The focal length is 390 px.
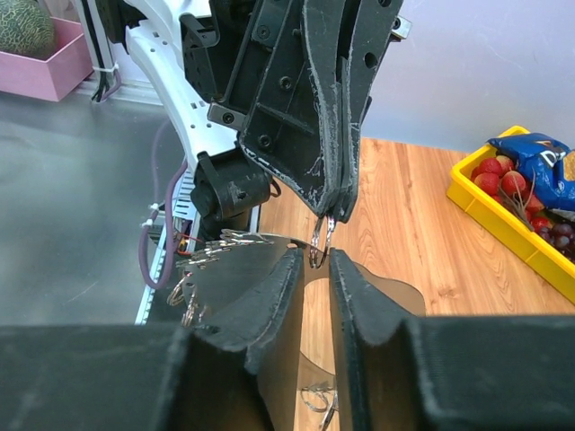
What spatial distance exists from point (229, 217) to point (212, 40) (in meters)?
0.237

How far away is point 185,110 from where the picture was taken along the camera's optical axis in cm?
45.2

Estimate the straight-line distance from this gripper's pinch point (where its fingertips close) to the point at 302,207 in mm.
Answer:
464

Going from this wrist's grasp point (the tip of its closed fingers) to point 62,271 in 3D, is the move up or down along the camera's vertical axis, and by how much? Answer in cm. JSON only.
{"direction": "down", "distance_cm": 5.2}

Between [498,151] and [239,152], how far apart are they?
1.615ft

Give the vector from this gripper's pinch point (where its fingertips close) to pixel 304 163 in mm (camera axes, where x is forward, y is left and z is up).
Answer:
(16, -1, 39)

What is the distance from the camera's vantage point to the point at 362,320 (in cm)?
7.9

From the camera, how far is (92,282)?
49.3 cm

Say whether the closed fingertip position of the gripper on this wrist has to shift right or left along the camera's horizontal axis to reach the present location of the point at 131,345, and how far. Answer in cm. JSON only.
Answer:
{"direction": "left", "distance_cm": 2.0}

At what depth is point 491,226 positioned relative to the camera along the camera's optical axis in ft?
2.014

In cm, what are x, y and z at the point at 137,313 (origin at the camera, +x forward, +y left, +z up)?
(47.6, 17.8, -11.7)

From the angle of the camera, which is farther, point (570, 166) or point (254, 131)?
point (570, 166)

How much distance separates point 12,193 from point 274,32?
529mm

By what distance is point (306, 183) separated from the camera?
0.159 m

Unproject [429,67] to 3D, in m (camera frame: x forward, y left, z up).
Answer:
(0.669, -0.254, 0.265)

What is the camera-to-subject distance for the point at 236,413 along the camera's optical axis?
52 millimetres

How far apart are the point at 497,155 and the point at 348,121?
64.6 centimetres

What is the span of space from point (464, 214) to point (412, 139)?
0.720 ft

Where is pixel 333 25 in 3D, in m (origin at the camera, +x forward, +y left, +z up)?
(0.165, -0.020, 0.083)

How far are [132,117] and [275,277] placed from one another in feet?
2.132

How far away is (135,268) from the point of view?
0.510 metres

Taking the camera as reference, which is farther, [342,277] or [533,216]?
[533,216]

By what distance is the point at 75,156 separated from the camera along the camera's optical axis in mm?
612

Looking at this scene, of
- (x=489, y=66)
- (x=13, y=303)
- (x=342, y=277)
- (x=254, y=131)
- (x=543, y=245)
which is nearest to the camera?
(x=342, y=277)

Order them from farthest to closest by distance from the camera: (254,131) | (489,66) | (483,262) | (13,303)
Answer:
(489,66) → (483,262) → (13,303) → (254,131)

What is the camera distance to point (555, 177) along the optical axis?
0.586m

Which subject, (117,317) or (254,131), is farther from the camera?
(117,317)
